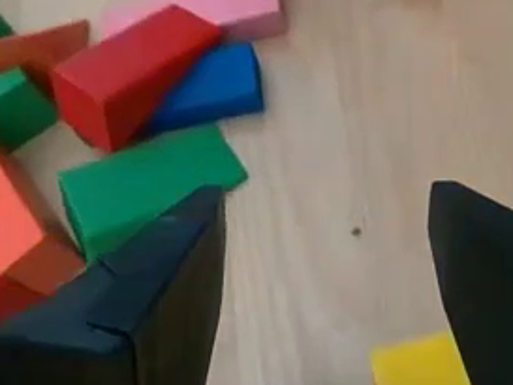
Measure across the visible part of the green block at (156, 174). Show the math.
Physical size ≈ 6.0 cm
Edges: (70, 220), (224, 140)
Size in pixels = √((224 - 70)² + (220 - 140)²) = 174 px
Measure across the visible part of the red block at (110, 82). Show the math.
Physical size ≈ 6.3 cm
Edges: (72, 127), (177, 7)
Size in pixels = √((177 - 72)² + (127 - 7)²) = 159 px
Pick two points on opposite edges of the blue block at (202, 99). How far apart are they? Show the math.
Physical size ≈ 2.2 cm
Edges: (195, 64), (207, 121)
Size in pixels = √((207 - 195)² + (121 - 64)²) = 58 px
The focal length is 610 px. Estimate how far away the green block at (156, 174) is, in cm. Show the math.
Distance from the camera = focal length · physical size / size in pixels = 610 · 6.0 / 174 = 21.0 cm
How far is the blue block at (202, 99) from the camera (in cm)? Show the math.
Distance from the camera = focal length · physical size / size in pixels = 610 · 2.2 / 58 = 23.1 cm
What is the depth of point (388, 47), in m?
0.24
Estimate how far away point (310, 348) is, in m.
0.19
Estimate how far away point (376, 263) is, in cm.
19.5
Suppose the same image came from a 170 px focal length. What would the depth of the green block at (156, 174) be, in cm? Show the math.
Distance from the camera = focal length · physical size / size in pixels = 170 · 6.0 / 174 = 5.9 cm
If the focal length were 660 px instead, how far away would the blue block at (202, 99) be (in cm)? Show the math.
Distance from the camera = focal length · physical size / size in pixels = 660 · 2.2 / 58 = 25.0 cm
